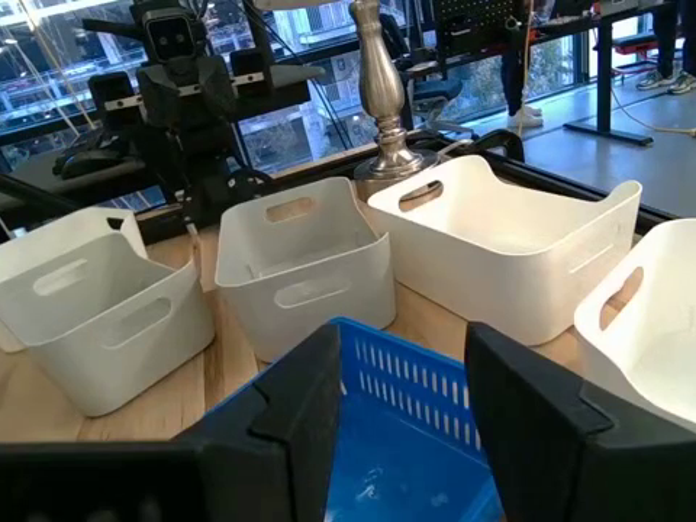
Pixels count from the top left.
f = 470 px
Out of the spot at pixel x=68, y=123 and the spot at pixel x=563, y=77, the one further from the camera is the spot at pixel x=563, y=77.
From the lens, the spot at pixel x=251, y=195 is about 73 centimeters away.
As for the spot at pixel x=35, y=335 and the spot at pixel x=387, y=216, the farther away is the spot at pixel x=35, y=335.
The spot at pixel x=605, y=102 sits 318 centimeters from the camera.
